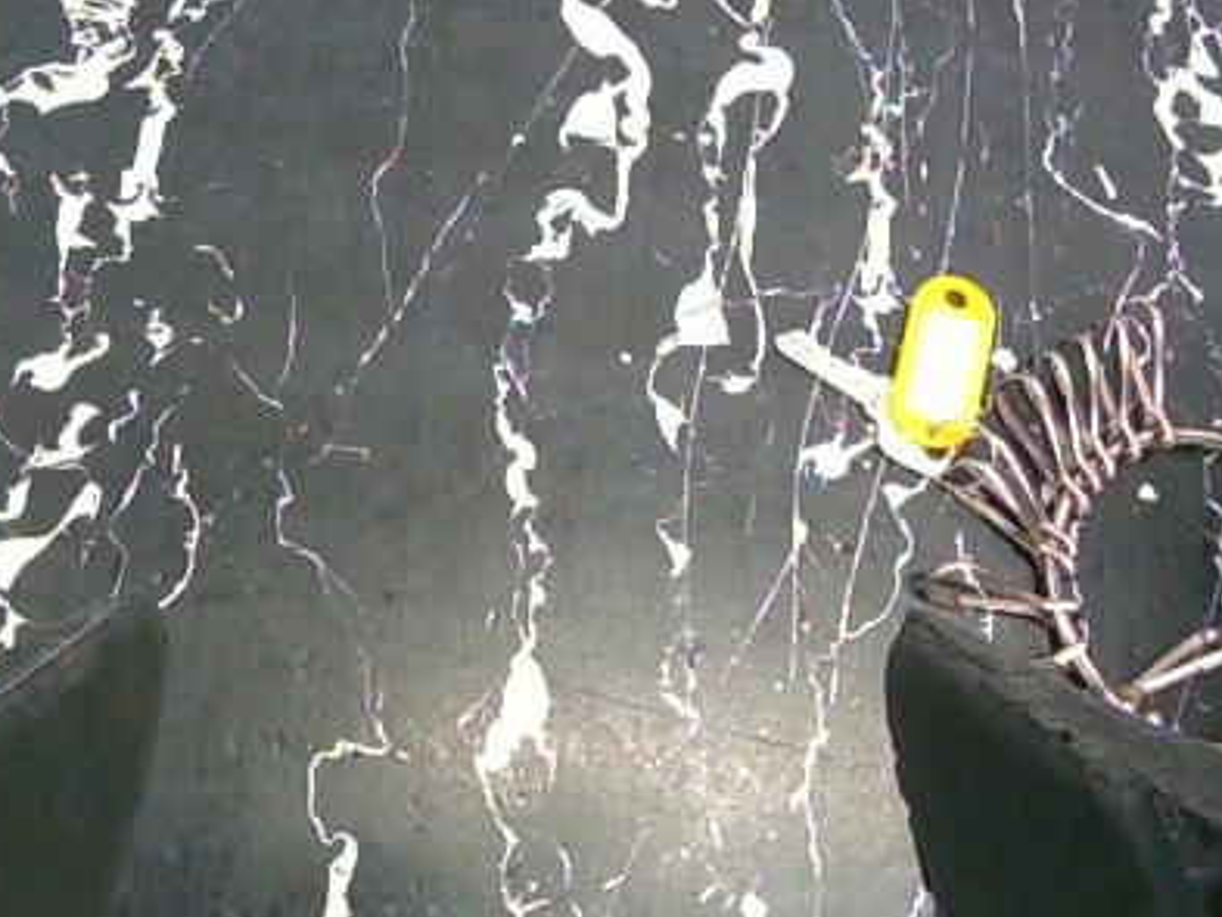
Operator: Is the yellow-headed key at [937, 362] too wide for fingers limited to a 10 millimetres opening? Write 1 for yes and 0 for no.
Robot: 1
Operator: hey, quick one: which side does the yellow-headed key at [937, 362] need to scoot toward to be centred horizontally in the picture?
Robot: left
